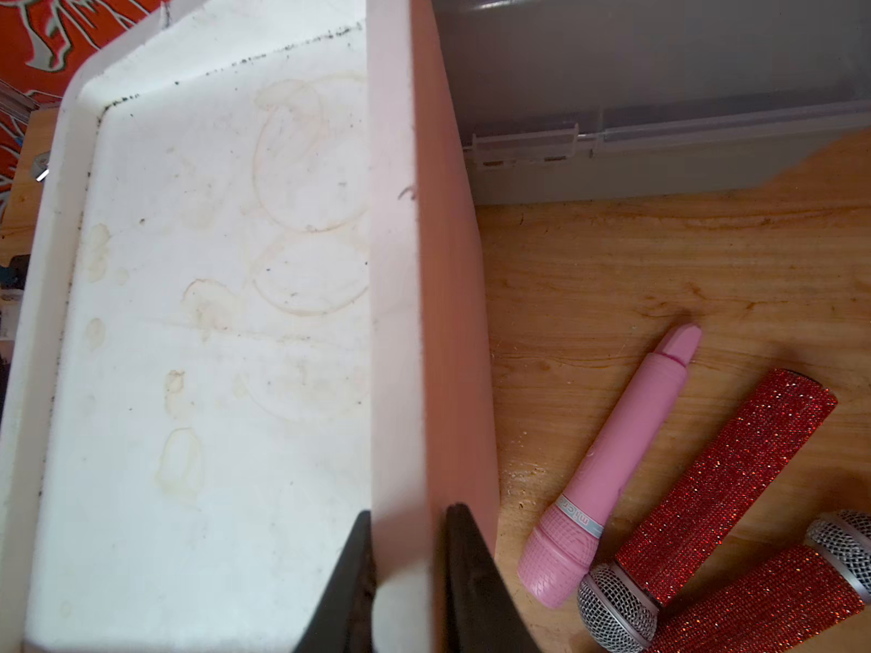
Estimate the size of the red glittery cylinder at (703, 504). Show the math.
Real size ~ 18.2 cm
Edges: (637, 583), (810, 379)
Apparent size = sqrt((810 - 637)**2 + (583 - 379)**2) = 267 px
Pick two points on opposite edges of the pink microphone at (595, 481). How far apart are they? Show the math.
Real size ~ 22.8 cm
Edges: (536, 597), (675, 327)
Apparent size = sqrt((675 - 536)**2 + (597 - 327)**2) = 304 px
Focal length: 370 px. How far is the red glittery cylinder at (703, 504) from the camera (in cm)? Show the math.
Depth = focal length * real size / apparent size = 370 * 18.2 / 267 = 25.2 cm
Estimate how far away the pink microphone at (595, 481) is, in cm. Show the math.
Depth = focal length * real size / apparent size = 370 * 22.8 / 304 = 27.8 cm
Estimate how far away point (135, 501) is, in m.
0.14
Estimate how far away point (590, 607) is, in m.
0.27
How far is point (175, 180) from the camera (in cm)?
16.2
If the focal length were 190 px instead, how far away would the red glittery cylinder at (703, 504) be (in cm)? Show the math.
Depth = focal length * real size / apparent size = 190 * 18.2 / 267 = 13.0 cm
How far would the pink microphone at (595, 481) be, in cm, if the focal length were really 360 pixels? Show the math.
Depth = focal length * real size / apparent size = 360 * 22.8 / 304 = 27.0 cm
